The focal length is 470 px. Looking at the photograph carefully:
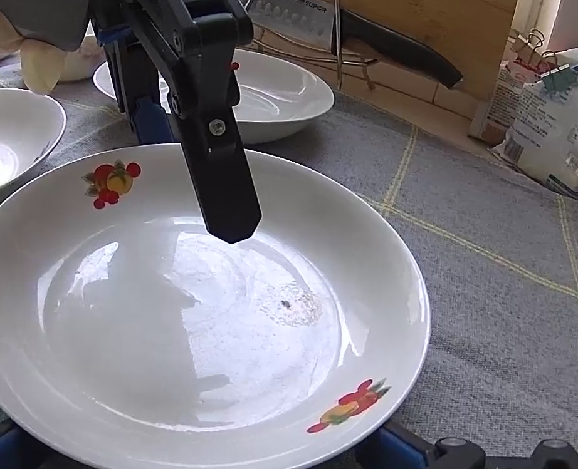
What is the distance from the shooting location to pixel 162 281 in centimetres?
18.3

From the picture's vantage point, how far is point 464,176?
37.2cm

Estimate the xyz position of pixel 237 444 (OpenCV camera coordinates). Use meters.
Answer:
(-0.014, 0.061, 0.129)

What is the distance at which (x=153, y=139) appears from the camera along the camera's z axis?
8.77 inches

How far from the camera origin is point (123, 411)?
0.134 m

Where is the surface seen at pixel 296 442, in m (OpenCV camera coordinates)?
(0.003, 0.057, 0.123)

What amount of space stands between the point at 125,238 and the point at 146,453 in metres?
0.104

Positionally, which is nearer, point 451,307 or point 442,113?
point 451,307

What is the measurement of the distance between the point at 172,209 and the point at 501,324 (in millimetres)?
181

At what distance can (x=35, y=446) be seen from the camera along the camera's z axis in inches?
4.00

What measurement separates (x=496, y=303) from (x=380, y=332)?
0.125 meters

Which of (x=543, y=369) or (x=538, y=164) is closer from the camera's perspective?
(x=543, y=369)

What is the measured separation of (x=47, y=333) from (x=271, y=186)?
11.6cm

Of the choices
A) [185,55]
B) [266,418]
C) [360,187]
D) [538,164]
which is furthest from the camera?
[538,164]

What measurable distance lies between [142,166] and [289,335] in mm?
104

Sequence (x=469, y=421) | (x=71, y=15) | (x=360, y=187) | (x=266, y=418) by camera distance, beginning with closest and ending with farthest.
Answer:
(x=266, y=418) → (x=71, y=15) → (x=469, y=421) → (x=360, y=187)

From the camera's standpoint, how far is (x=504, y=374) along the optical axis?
0.210m

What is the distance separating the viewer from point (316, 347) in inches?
6.57

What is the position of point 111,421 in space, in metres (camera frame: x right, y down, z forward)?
(-0.052, 0.055, 0.127)

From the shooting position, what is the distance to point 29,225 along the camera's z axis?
0.546 ft

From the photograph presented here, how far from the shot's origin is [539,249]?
1.013 ft

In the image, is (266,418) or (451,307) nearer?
(266,418)

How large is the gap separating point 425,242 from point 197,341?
0.170 metres
